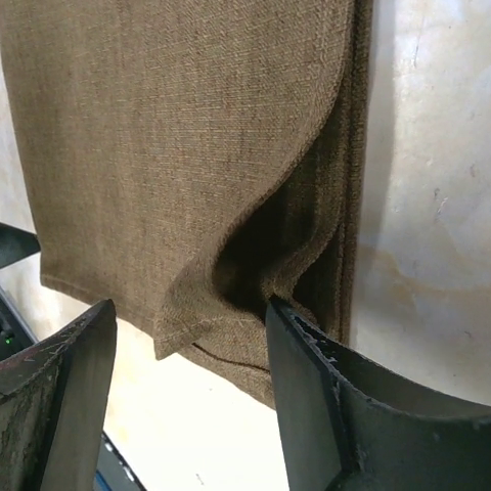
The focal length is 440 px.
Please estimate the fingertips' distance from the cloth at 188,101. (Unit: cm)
8.1

